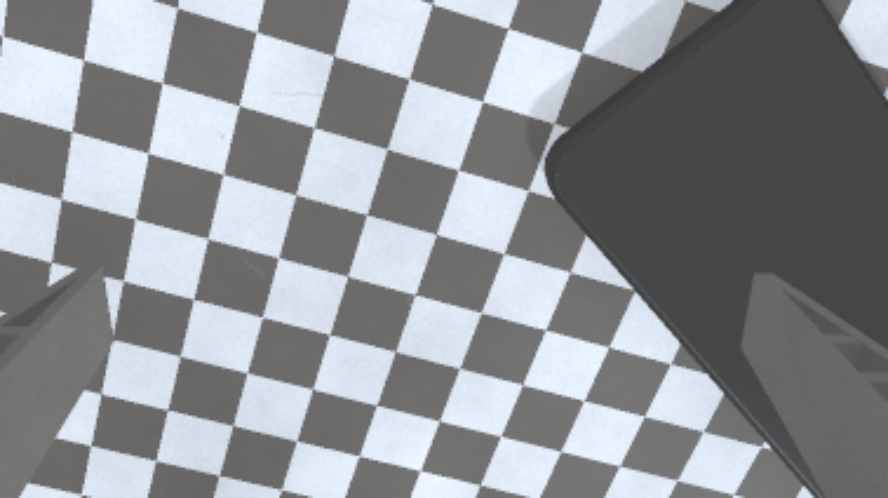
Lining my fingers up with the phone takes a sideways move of 0.08 m to the right.
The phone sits 0.19 m from the camera.
